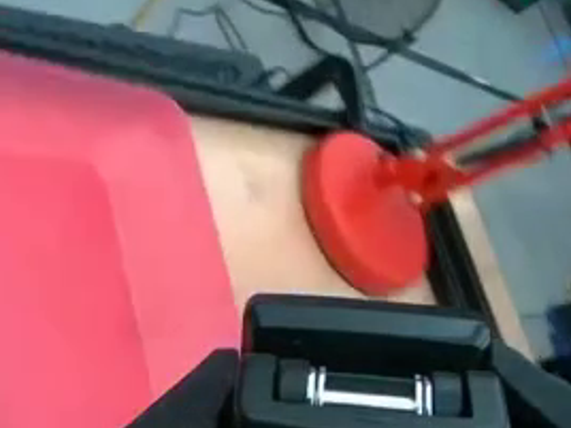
Operator: need distance the surface at 540,282 to the black stapler at 365,420
[A] 2807 millimeters [B] 1690 millimeters [C] 1017 millimeters [D] 4663 millimeters
Robot: A
Operator: Now determine: the surface at 540,282 or the black stapler at 365,420, which is farther from the camera?
[A] the surface at 540,282 [B] the black stapler at 365,420
Robot: A
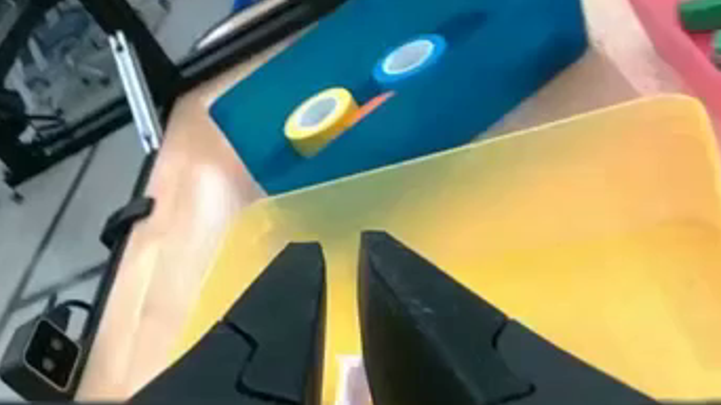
Operator: need distance the yellow tray at 544,266 to the surface at 243,372
[A] 219 millimeters [B] 324 millimeters [C] 148 millimeters
Robot: B
Operator: Now determine: the yellow tray at 544,266 or the surface at 422,376, which is farther from the camera?
[A] the surface at 422,376 [B] the yellow tray at 544,266
Robot: B
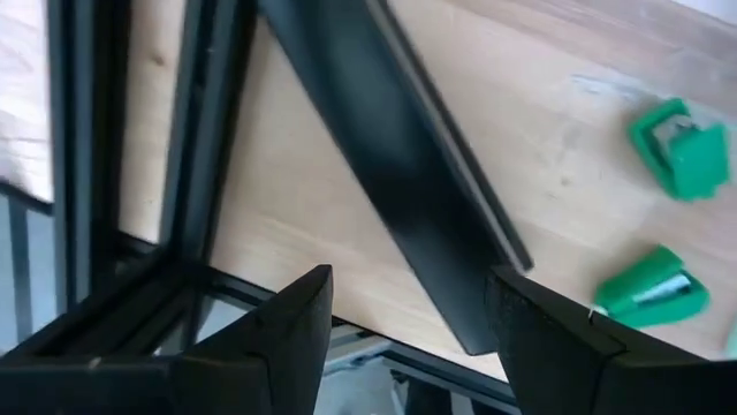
Operator: need distance the surface at 545,279 to the surface at 677,44
[A] 108 millimeters [B] 52 millimeters
Robot: A
Operator: Now determine: the surface at 545,279 or the surface at 677,44, which is farther from the camera?
[A] the surface at 677,44 [B] the surface at 545,279
Robot: B
